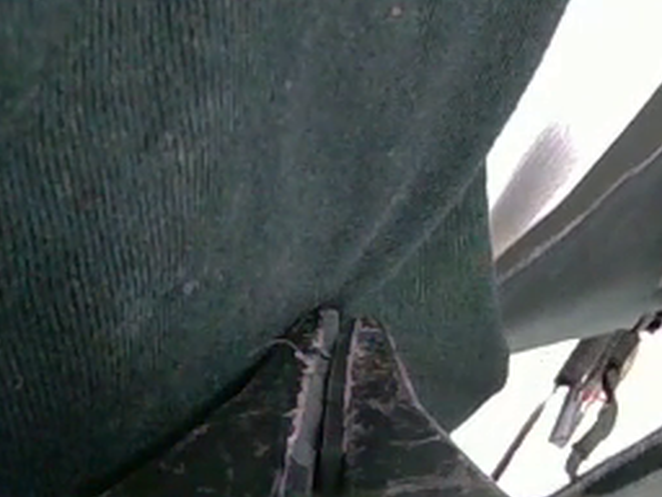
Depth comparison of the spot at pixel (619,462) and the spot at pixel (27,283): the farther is the spot at pixel (619,462).
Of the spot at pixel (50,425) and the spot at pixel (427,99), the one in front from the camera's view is the spot at pixel (50,425).
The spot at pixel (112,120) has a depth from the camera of 8.9 centimeters.
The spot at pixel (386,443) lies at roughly 9.5 centimeters from the camera.
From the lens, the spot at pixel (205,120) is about 10.0 centimeters away.
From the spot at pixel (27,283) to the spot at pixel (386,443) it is 3.5 centimeters.
